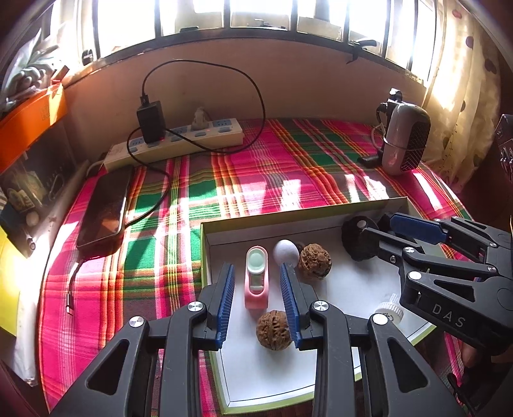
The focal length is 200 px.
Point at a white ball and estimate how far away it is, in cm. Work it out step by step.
Location: (285, 252)
Edge pixels: (272, 251), (299, 254)
Apparent size = sqrt((299 - 272)^2 + (254 - 251)^2) = 27 px
Actual size: about 2.2 cm
Depth = focal length * actual size / apparent size = 200 * 2.2 / 27 = 16.3 cm
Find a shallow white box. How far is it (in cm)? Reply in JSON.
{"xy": [255, 378], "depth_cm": 11.0}
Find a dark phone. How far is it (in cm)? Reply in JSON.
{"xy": [102, 227], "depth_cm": 18.2}
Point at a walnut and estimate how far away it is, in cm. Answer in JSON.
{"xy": [273, 335], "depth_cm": 11.5}
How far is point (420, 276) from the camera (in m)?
0.070
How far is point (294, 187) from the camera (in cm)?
24.9
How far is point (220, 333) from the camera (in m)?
0.070
